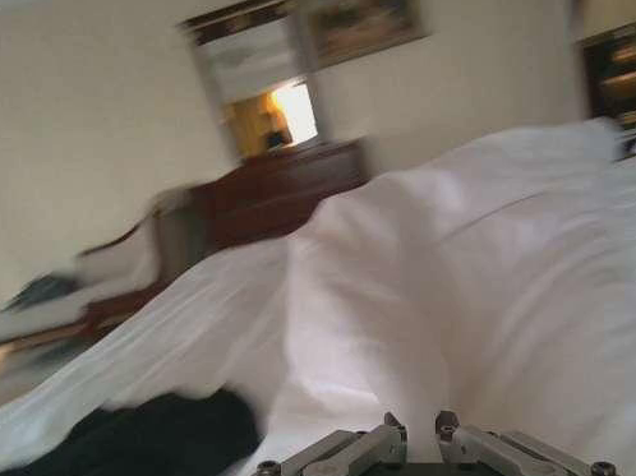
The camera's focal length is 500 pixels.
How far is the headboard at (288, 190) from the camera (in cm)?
328.5
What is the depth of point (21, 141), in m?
3.526
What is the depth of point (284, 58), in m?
3.304
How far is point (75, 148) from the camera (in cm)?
353.9
